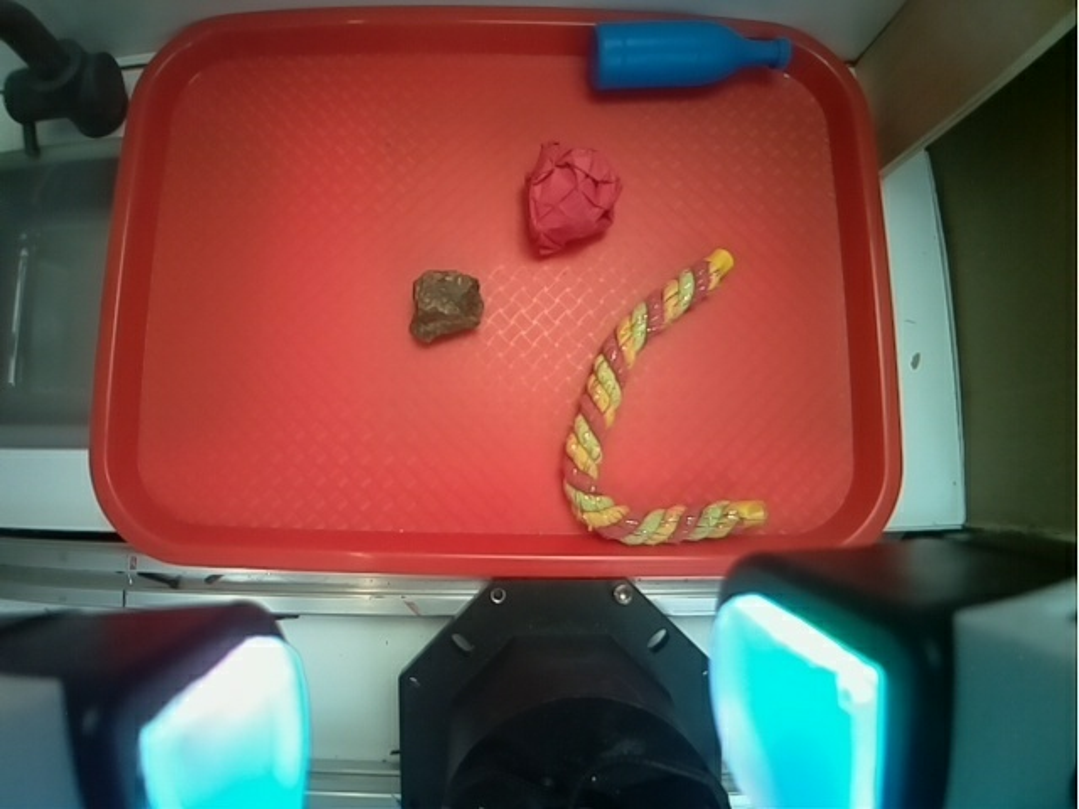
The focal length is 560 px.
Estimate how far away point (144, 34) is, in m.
0.30
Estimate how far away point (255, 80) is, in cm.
30.4
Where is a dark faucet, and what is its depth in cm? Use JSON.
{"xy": [58, 86], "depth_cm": 26.6}
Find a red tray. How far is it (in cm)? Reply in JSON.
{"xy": [270, 471], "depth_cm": 28.5}
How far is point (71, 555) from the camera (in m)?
0.28
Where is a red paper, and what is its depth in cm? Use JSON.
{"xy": [570, 196], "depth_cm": 26.0}
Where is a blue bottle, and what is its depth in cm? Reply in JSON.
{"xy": [673, 54], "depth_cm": 28.6}
